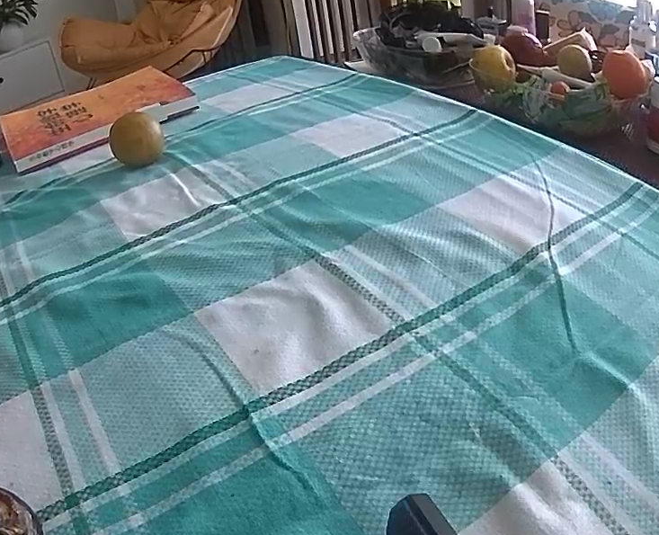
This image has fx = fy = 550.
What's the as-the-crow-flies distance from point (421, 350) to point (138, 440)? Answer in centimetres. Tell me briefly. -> Going straight from point (421, 350) to point (138, 440) covers 13.4cm.
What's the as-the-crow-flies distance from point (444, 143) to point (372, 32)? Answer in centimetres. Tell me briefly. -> Going straight from point (444, 143) to point (372, 32) covers 52.8cm.
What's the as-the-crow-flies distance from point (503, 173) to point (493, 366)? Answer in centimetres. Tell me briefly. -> Going straight from point (503, 173) to point (493, 366) covers 20.2cm.
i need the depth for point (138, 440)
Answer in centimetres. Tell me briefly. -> The depth at point (138, 440) is 21.8cm.
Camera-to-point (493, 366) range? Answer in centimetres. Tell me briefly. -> Looking through the camera, point (493, 366) is about 24.4cm away.
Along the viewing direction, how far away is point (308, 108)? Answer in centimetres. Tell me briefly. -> Along the camera's viewing axis, point (308, 108) is 54.5cm out.
